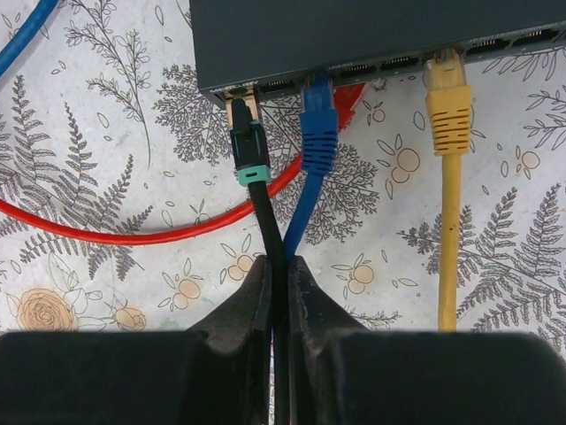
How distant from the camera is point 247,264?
7.95 inches

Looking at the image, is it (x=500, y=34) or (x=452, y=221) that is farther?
(x=452, y=221)

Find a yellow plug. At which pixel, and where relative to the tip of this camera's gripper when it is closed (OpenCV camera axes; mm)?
[448,106], offset (54, -54, -27)

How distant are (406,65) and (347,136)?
54mm

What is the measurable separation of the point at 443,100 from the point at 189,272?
0.151 m

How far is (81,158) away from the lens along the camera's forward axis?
20.4 cm

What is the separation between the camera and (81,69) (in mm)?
192

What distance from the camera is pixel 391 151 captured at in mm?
177

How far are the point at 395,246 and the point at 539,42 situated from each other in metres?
0.100

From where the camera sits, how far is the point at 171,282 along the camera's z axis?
0.212 m

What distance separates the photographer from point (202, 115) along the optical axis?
188 millimetres

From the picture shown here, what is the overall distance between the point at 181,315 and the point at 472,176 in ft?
0.550

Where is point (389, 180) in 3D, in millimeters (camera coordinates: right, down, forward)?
(50, -15, 180)

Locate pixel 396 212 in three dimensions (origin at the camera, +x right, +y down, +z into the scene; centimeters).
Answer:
(5.4, 0.0, 18.3)

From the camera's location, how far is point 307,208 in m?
0.135

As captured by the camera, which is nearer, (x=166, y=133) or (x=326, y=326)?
(x=326, y=326)

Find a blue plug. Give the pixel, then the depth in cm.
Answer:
(318,128), 13.0 cm

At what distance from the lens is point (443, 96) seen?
0.398ft

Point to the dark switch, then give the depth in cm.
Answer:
[400,31], 11.6 cm

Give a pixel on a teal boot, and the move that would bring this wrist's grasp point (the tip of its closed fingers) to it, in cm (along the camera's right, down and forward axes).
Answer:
[246, 142], offset (-1.2, -4.5, -1.5)

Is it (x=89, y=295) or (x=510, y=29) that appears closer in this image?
(x=510, y=29)

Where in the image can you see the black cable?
(265, 217)
